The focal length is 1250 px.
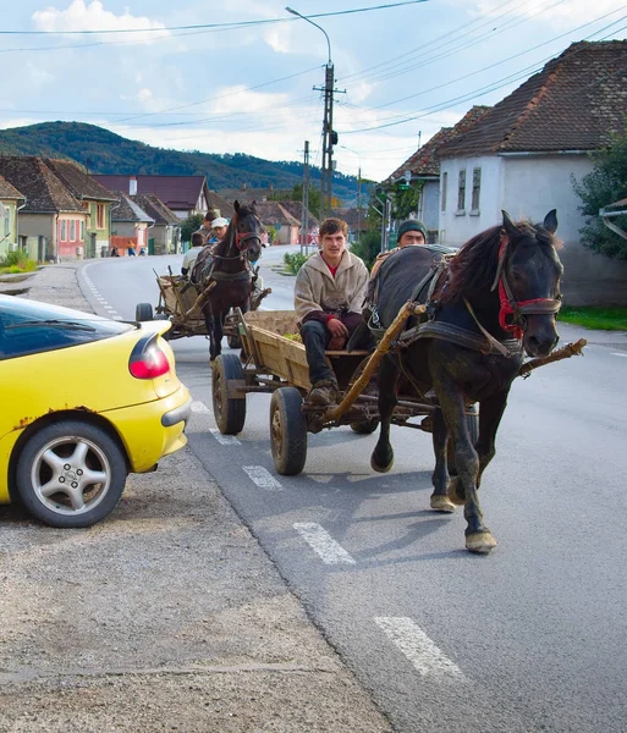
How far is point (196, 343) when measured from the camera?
20.7 m

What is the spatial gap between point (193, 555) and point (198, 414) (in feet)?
18.3

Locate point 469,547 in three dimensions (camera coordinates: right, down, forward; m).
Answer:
(0.84, 0.98, 6.75)

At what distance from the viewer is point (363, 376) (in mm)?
8070

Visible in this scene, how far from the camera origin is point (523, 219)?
22.8 ft

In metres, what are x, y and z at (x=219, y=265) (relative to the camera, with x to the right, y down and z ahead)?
(-1.14, -1.22, 15.09)

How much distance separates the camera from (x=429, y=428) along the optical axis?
29.6ft

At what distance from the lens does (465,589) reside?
6.05 metres

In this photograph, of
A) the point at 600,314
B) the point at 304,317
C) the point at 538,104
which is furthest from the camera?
the point at 538,104

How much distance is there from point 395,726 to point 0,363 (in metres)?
3.88

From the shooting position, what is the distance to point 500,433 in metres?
11.3

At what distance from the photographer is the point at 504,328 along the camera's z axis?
703 cm

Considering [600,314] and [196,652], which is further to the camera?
[600,314]

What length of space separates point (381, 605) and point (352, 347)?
3698 mm

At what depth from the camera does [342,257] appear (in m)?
9.77

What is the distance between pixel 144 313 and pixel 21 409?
12951 mm

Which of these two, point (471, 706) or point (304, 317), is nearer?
point (471, 706)

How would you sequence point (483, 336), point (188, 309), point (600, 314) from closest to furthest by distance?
point (483, 336), point (188, 309), point (600, 314)

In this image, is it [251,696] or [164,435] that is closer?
[251,696]

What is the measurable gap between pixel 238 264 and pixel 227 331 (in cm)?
143

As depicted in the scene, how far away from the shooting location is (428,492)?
332 inches

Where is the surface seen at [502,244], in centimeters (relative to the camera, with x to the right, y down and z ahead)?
(105, -67, 693)

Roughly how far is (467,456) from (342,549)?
2.95ft
